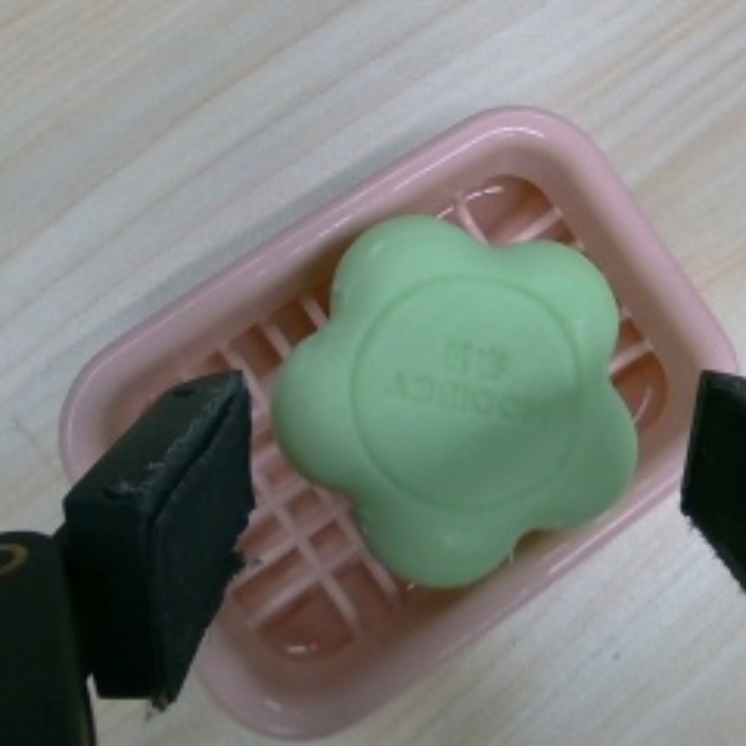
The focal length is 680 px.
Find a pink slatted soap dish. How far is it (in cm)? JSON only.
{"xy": [110, 386], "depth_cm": 13.3}
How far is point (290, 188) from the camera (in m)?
0.16
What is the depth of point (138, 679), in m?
0.07
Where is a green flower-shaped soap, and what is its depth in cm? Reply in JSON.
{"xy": [458, 399], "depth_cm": 11.3}
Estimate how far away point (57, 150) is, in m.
0.16
